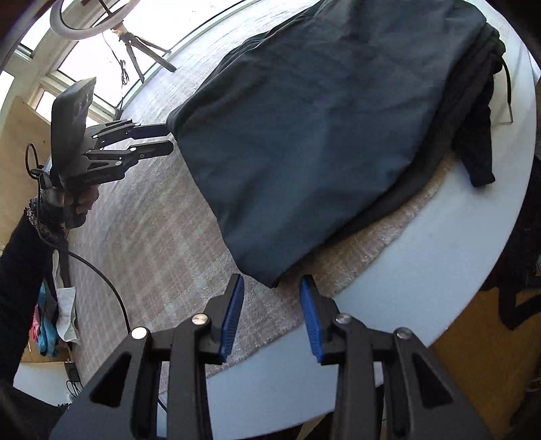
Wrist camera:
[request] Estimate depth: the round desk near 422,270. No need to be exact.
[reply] I'd say 4 in.
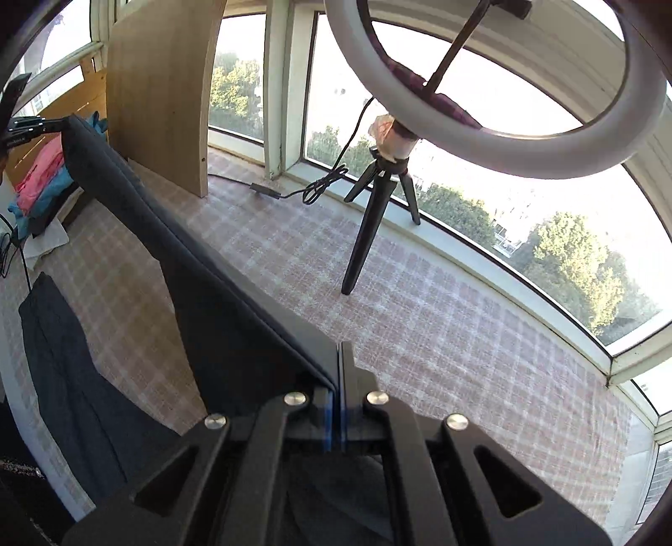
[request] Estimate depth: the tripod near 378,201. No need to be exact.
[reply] I'd say 10 in.
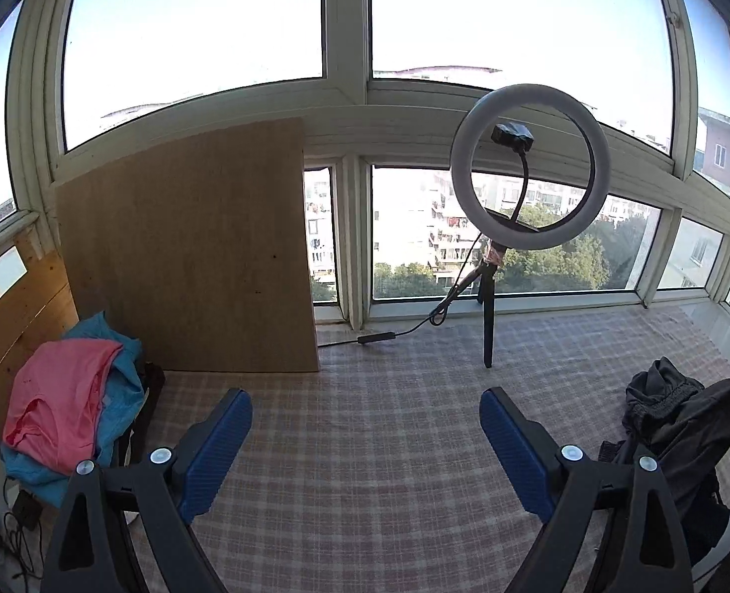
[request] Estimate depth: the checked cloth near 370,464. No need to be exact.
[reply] I'd say 14 in.
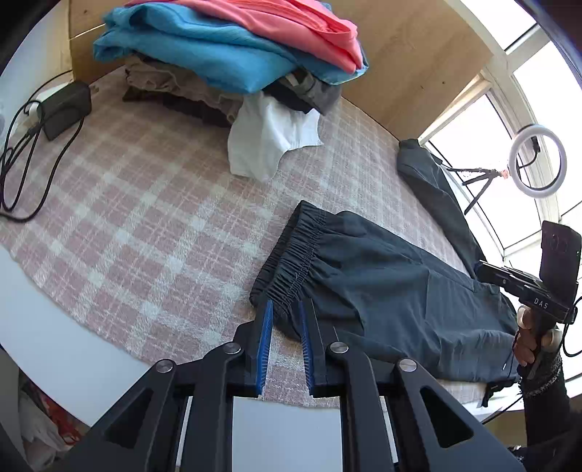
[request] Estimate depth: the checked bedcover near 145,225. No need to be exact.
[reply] I'd say 5 in.
